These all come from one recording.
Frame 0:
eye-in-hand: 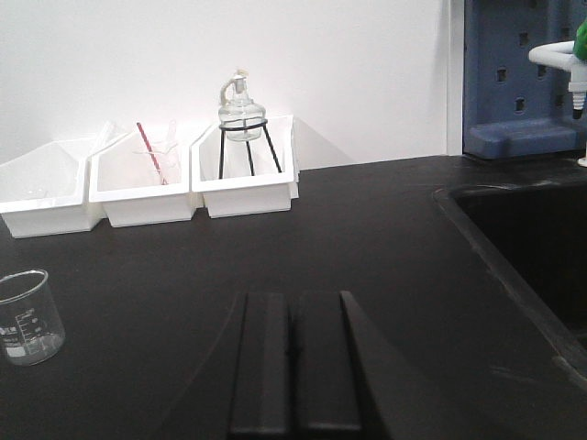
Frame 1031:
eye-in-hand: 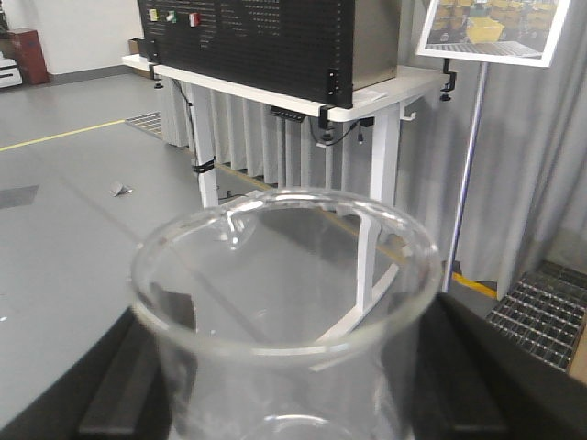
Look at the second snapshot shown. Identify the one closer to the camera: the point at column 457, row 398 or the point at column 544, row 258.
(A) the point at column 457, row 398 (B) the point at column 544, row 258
A
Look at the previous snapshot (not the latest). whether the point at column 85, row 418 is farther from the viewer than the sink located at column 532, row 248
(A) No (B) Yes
A
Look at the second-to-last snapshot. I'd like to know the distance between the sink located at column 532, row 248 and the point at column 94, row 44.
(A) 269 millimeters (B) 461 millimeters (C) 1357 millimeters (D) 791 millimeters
D
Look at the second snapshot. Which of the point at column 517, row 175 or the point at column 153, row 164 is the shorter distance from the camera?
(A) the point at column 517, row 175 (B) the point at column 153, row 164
A
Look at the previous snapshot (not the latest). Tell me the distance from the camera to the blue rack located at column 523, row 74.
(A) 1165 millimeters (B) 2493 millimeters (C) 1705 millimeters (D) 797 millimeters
D
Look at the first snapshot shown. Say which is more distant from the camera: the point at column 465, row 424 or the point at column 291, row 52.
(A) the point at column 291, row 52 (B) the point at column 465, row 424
A
